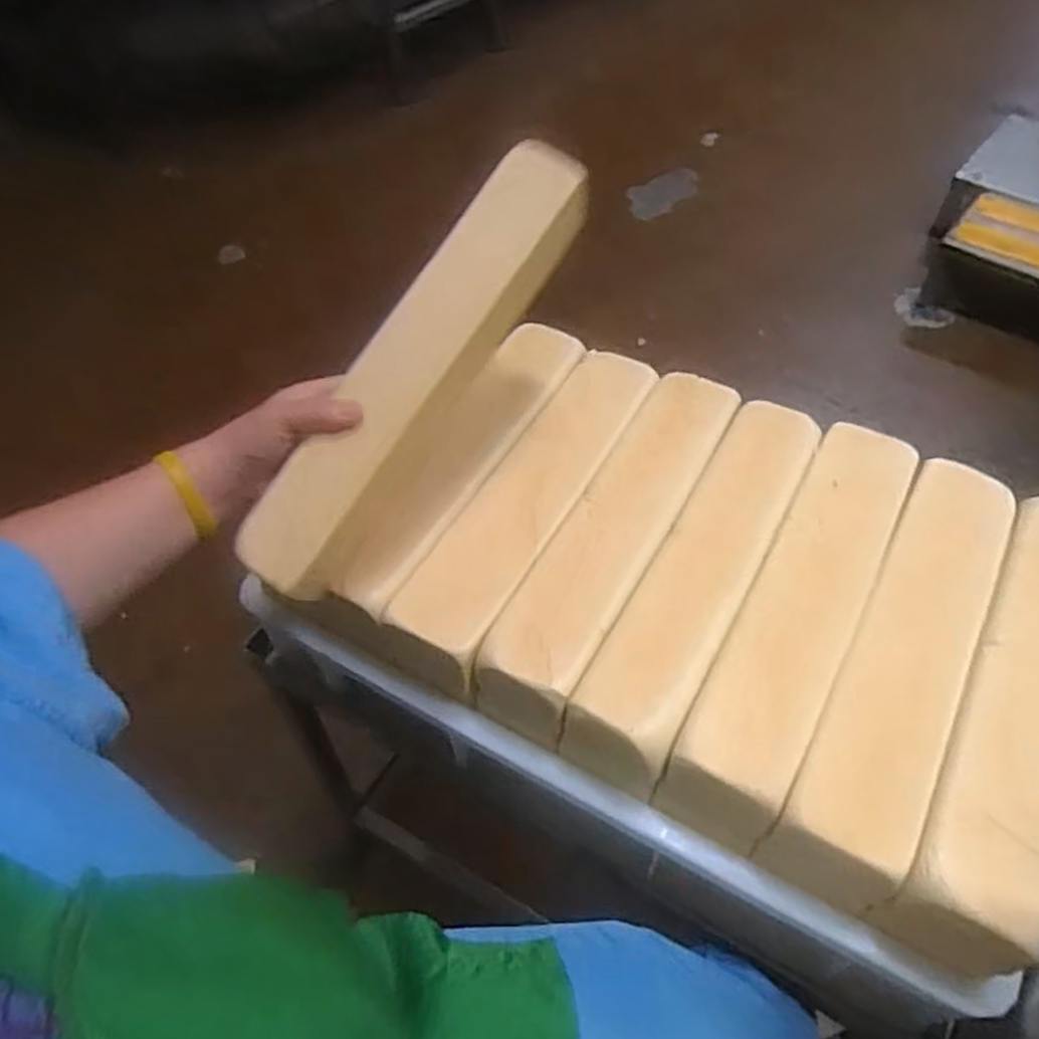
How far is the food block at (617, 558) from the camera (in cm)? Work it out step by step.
Edge pixels: (692, 375), (502, 725)
Physical size ≈ 33.0 cm
Size in pixels = √((692 − 502)² + (725 − 375)²) = 398 px
Focal length ≈ 800 px
Distance from the camera = focal length × physical size ÷ size in pixels = 800 × 33.0 ÷ 398 = 66.3 cm
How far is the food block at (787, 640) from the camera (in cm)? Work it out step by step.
Edge pixels: (873, 430), (705, 836)
Physical size ≈ 33.8 cm
Size in pixels = √((873 − 705)² + (836 − 430)²) = 439 px
Distance from the camera = focal length × physical size ÷ size in pixels = 800 × 33.8 ÷ 439 = 61.6 cm
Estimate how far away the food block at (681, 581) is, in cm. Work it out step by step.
Edge pixels: (777, 404), (598, 779)
Physical size ≈ 33.3 cm
Size in pixels = √((777 − 598)² + (779 − 404)²) = 416 px
Distance from the camera = focal length × physical size ÷ size in pixels = 800 × 33.3 ÷ 416 = 64.0 cm
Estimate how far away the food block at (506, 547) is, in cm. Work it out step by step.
Edge pixels: (606, 352), (412, 674)
Physical size ≈ 31.9 cm
Size in pixels = √((606 − 412)² + (674 − 352)²) = 376 px
Distance from the camera = focal length × physical size ÷ size in pixels = 800 × 31.9 ÷ 376 = 67.9 cm
